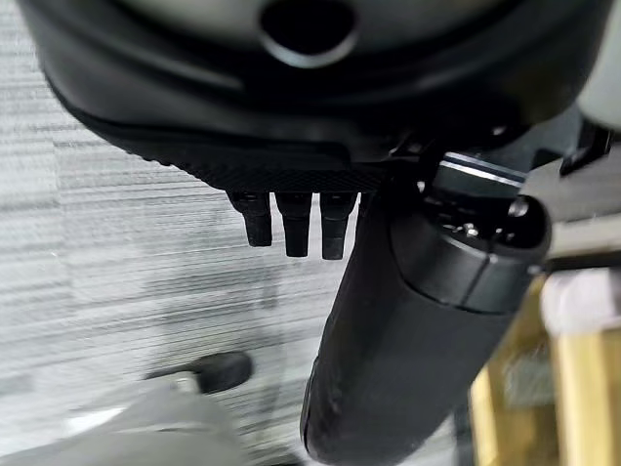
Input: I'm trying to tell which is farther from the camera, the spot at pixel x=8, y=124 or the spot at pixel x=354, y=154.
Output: spot at pixel x=8, y=124
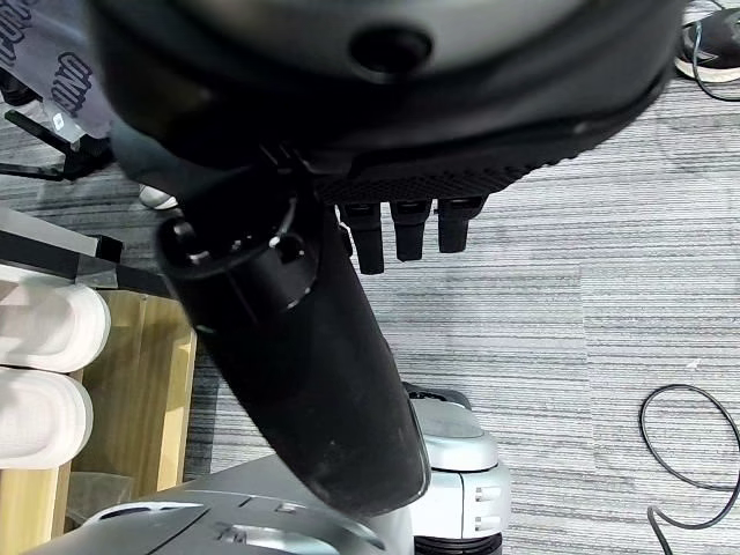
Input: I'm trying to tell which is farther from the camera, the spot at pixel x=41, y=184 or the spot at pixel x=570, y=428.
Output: spot at pixel x=41, y=184
